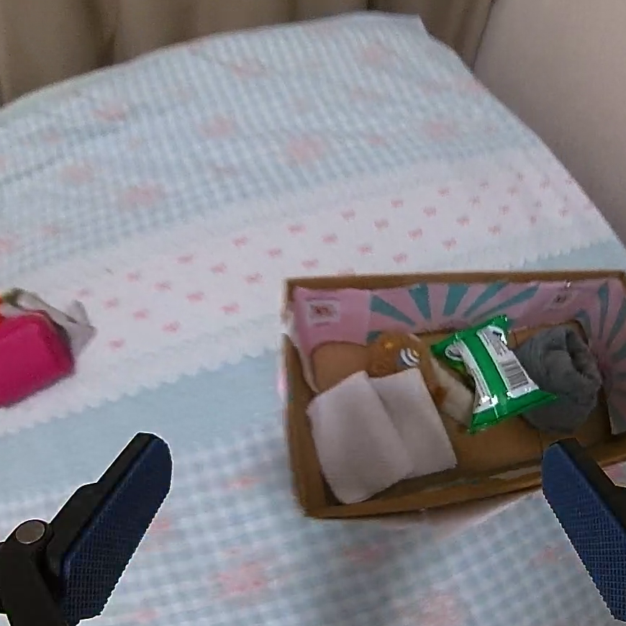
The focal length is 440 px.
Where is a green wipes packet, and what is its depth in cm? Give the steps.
Position in the image: (490, 373)
Endpoints: (473, 327), (513, 417)
Span in pixels = √((513 − 473)² + (417 − 327)²) = 98 px
Actual span ≈ 8.4 cm
Distance = focal length × actual span ÷ span in pixels = 440 × 8.4 ÷ 98 = 37.7 cm
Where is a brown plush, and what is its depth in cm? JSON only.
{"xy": [394, 352], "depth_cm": 38.9}
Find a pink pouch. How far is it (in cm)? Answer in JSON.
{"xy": [24, 359], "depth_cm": 35.0}
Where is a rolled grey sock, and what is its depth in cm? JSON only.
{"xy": [563, 376], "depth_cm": 34.9}
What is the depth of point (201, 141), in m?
0.55
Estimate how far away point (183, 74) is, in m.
0.55
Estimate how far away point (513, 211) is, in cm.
56.5
